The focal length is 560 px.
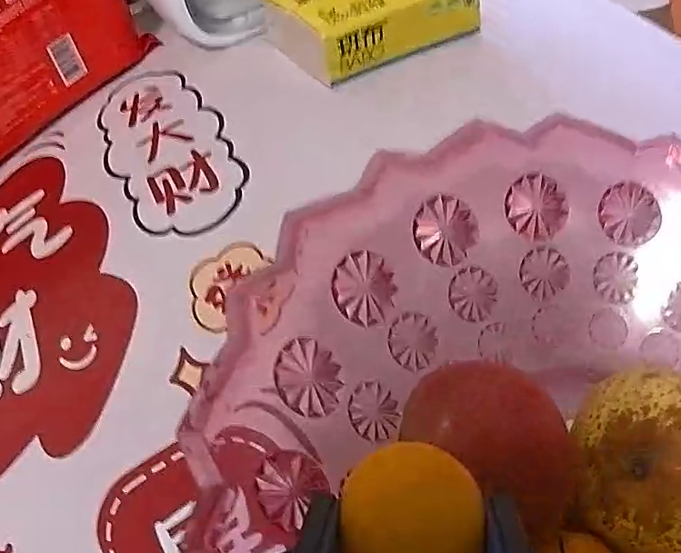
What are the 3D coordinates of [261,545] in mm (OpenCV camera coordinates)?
(-25, 78, 151)

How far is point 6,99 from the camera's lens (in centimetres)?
38.1

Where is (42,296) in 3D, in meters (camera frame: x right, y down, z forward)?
(-0.183, 0.005, 0.308)

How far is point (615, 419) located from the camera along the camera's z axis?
15.9cm

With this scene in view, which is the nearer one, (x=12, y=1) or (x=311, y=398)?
(x=311, y=398)

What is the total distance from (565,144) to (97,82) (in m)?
0.389

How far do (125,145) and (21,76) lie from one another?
0.123 m

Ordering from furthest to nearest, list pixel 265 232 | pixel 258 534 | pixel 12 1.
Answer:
1. pixel 12 1
2. pixel 265 232
3. pixel 258 534

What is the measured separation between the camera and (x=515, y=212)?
234 millimetres

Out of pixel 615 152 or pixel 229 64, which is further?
pixel 229 64

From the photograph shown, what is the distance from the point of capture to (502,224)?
9.21 inches

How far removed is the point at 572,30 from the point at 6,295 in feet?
1.512

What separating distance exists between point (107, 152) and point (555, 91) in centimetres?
31.9

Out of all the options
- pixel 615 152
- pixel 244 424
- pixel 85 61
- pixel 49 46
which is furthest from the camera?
pixel 85 61

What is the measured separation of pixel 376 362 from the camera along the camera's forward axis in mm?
214

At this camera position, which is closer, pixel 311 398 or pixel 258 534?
pixel 258 534

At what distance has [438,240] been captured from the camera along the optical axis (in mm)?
230

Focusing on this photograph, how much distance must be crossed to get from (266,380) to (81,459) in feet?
0.410

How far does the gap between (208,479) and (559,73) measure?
0.356 m

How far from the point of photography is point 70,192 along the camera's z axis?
36.3 centimetres

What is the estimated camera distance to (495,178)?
0.759ft

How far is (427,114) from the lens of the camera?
0.349 metres

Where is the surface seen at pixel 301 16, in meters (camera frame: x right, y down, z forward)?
(-0.030, -0.181, 0.359)
